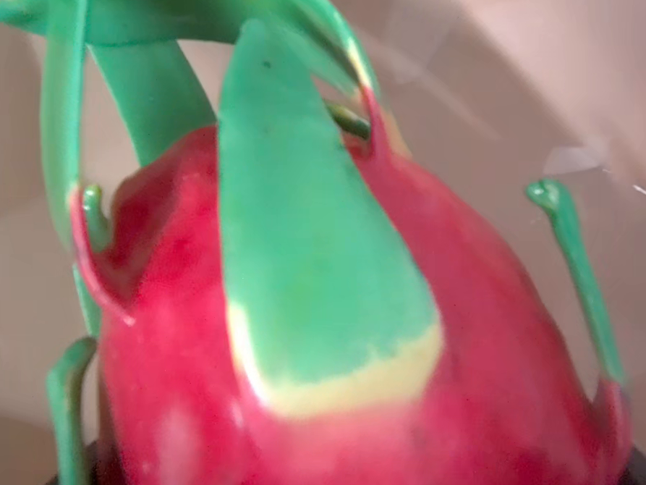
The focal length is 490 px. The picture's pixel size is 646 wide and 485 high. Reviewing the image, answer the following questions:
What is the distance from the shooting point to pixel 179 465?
71 mm

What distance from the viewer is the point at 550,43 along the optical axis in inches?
6.22

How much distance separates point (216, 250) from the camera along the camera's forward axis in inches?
2.92

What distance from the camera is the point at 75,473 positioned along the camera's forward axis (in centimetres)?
8.3

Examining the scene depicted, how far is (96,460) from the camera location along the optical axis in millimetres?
86

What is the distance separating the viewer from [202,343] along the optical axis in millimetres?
71

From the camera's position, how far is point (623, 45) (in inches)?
6.64

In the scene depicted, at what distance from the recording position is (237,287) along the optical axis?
0.231ft

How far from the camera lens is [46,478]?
17.1cm
